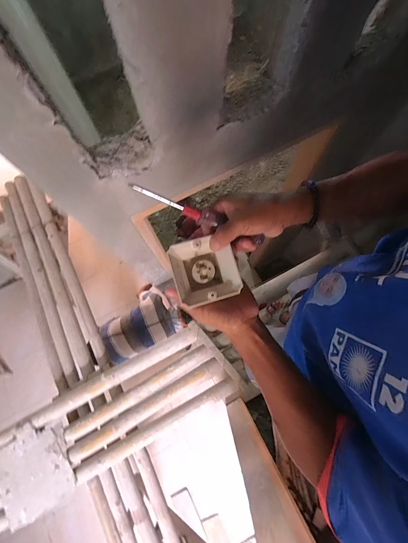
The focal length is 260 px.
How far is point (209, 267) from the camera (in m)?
0.338
